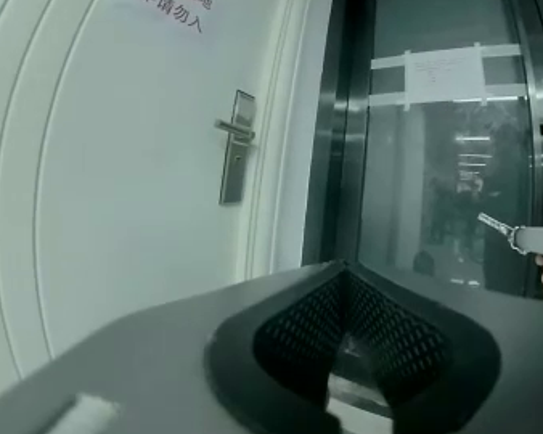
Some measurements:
### Quick one: pixel 442,90 or pixel 145,254, which is farther out from the camera?
[A] pixel 442,90 [B] pixel 145,254
A

### How far from the camera would you say pixel 278,77 is?
[A] 706 mm [B] 1489 mm [C] 3141 mm
A

### Depth estimate for pixel 167,68, please.
[A] 495 mm [B] 335 mm [C] 730 mm [D] 227 mm
A

### What depth would a depth sensor at the camera report for pixel 182,69?
[A] 104 mm [B] 521 mm [C] 178 mm [D] 305 mm
B

### How far is pixel 182,69 to pixel 278,77?
[A] 322 mm [B] 489 mm
A

### From the viewpoint of this shot, is pixel 270,36 under 300 mm away?
[A] No [B] Yes
A

